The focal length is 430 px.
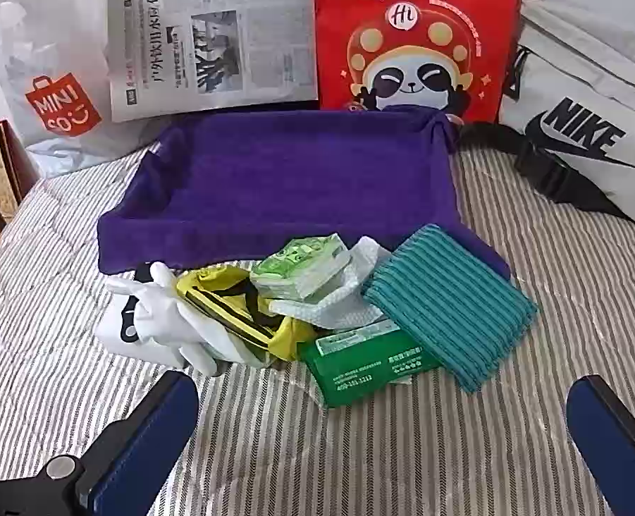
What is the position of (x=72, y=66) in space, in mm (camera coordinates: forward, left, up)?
(427, 306, 224)

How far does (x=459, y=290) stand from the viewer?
319mm

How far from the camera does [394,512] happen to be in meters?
0.243

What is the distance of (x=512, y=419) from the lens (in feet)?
0.898

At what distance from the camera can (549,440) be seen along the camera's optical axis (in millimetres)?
257

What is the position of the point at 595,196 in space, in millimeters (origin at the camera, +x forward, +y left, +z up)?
(405, -305, 69)

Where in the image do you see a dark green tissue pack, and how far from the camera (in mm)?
(366, 364), 308 mm

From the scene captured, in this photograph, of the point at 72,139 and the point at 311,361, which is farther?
the point at 72,139

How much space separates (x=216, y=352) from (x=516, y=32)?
0.461m

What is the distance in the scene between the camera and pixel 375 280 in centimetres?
32.7

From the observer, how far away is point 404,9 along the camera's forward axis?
0.426 meters

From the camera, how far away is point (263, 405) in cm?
30.9

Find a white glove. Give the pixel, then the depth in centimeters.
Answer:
(170, 322), 29.6 centimeters

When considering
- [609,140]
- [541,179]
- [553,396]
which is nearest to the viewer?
[553,396]

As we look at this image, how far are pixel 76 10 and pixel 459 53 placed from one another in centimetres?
45.8

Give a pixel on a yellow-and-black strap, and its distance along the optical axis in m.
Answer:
(240, 306), 0.326 m

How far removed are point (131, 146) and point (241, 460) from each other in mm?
466

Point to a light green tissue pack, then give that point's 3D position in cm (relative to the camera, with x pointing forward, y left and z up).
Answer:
(303,265), at (30.4, 1.0, -0.5)

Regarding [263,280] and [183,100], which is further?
[183,100]

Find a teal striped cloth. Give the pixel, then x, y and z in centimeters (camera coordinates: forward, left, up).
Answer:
(448, 306), at (31.2, -9.7, -3.7)

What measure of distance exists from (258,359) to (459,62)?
394mm

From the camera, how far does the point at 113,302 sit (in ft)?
1.153

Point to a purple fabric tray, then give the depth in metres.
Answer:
[290, 188], 0.471 metres
